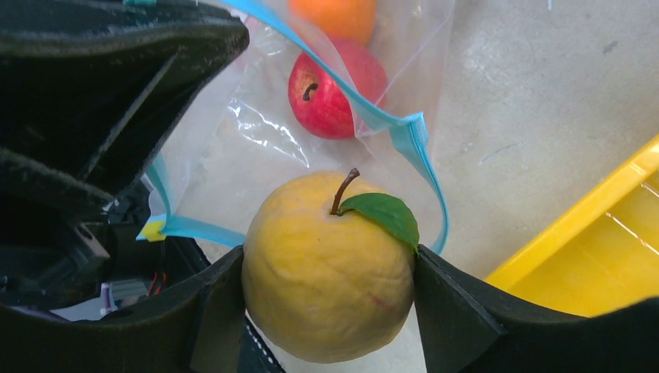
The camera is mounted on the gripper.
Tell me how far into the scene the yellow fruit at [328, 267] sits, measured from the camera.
11.0 cm
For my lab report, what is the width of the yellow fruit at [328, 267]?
6.7 cm
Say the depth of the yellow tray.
22.2 cm
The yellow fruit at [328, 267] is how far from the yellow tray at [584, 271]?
20.4 cm
